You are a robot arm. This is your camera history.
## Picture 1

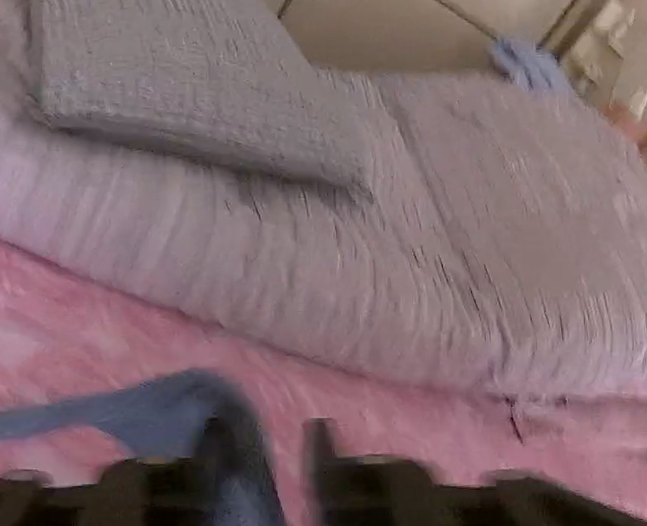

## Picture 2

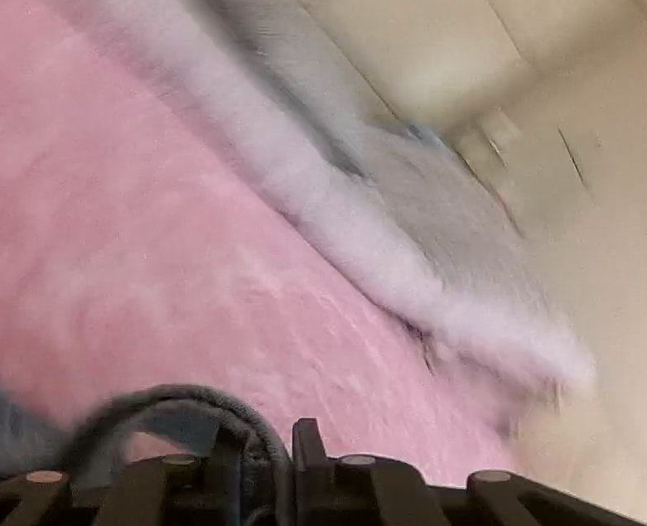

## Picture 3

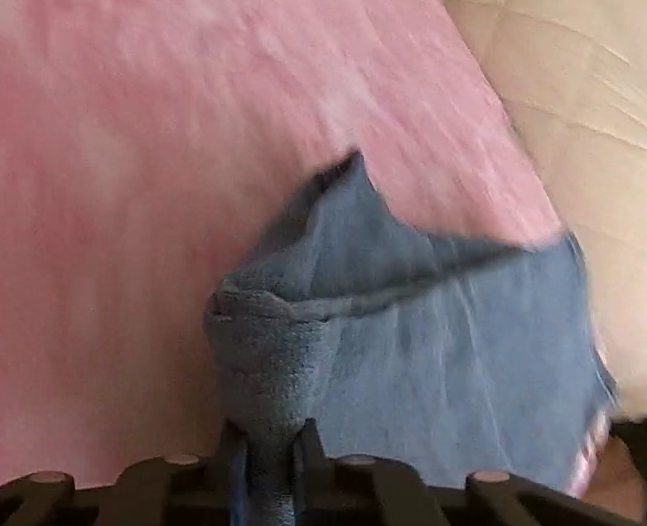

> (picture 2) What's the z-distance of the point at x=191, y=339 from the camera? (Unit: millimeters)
410
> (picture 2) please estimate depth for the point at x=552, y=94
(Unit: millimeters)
2256
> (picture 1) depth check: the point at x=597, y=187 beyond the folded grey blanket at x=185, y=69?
yes
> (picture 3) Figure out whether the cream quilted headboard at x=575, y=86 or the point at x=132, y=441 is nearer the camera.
point at x=132, y=441
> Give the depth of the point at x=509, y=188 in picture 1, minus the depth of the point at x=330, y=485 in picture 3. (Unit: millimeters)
771
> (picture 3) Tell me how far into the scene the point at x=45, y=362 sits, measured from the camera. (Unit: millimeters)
155
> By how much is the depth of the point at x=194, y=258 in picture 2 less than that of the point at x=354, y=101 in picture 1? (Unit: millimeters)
538
